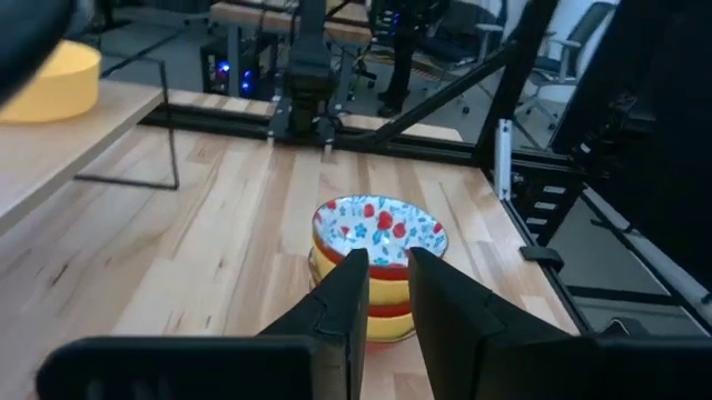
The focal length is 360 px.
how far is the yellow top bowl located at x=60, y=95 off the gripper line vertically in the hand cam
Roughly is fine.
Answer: 4 centimeters up
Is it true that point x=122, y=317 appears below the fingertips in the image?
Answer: Yes
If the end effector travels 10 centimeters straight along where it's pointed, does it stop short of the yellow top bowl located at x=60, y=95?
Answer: Yes
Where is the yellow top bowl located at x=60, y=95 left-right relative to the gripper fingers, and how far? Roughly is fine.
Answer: 27 centimeters to the left
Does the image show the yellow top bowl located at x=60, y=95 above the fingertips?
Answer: Yes
